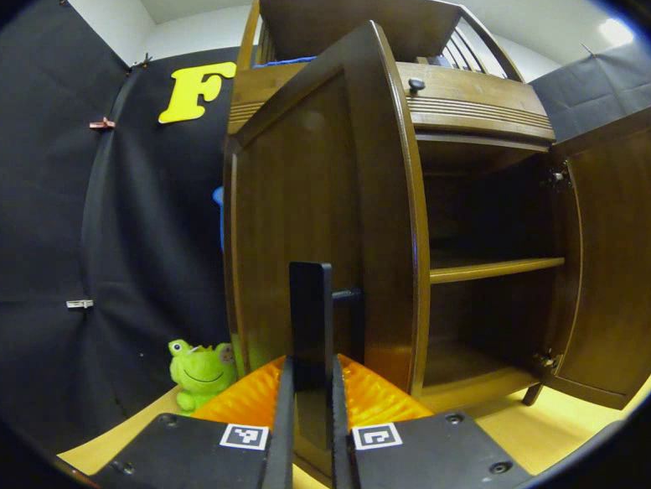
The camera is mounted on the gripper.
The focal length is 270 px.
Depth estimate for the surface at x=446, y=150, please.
about 15.6 in
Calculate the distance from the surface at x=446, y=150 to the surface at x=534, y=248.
about 11.9 in
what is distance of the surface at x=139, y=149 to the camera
about 29.2 in
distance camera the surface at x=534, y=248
about 17.1 in
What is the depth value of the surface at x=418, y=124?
about 13.1 in
